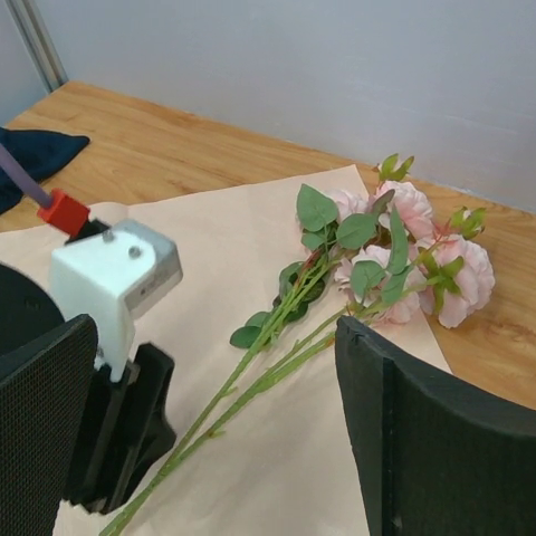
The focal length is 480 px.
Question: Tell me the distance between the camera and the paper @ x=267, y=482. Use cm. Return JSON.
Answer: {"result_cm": 35}

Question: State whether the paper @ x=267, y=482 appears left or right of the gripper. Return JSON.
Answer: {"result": "right"}

